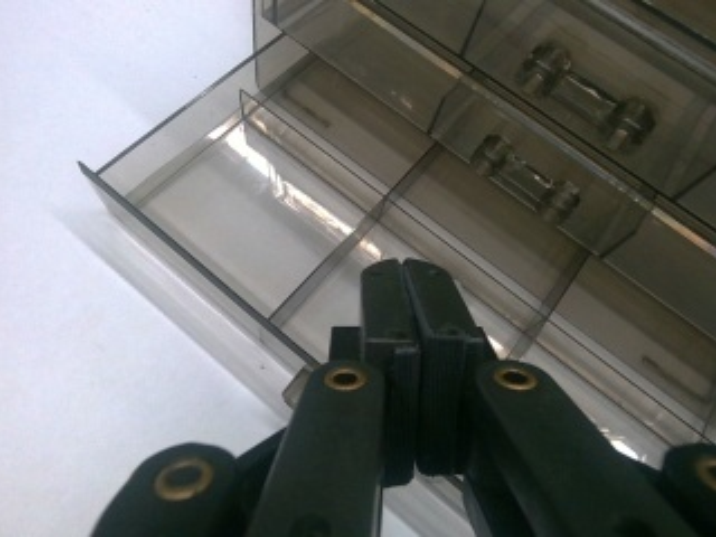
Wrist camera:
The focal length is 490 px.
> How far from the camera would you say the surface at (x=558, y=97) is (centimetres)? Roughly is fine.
Looks like 13 cm.
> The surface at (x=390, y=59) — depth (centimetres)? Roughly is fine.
Roughly 16 cm.
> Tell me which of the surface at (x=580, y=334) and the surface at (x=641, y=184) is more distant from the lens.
The surface at (x=580, y=334), I'd say.
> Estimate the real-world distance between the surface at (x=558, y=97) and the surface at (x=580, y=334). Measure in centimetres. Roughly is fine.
Just about 10 cm.
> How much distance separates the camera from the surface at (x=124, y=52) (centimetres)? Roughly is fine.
About 21 cm from the camera.
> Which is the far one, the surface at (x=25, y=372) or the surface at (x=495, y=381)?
I think the surface at (x=25, y=372).
